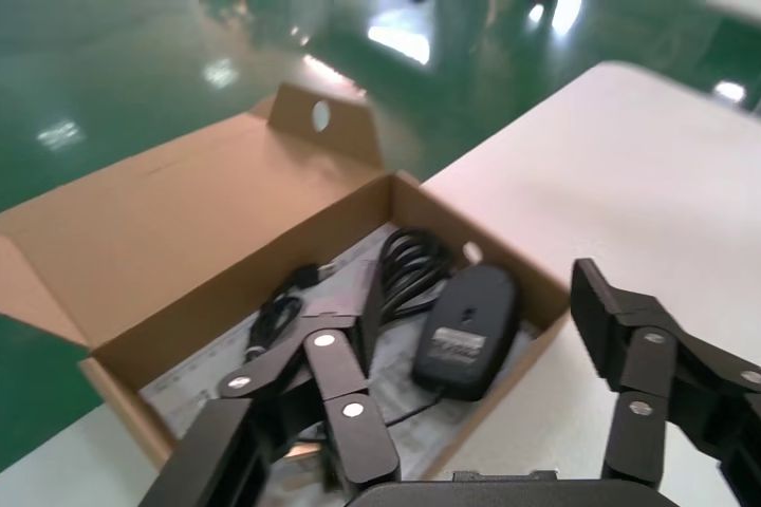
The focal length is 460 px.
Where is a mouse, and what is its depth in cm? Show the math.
Position in the image: (468, 327)
Endpoints: (443, 396), (495, 265)
Size in pixels = √((495 - 443)² + (396 - 265)²) = 141 px
Physical size ≈ 9.9 cm
Depth = focal length × physical size / size in pixels = 460 × 9.9 / 141 = 32.3 cm
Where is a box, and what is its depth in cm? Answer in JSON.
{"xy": [154, 238], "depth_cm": 31.5}
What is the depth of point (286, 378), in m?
0.108
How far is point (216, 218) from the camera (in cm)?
33.1
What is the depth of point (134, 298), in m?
0.281
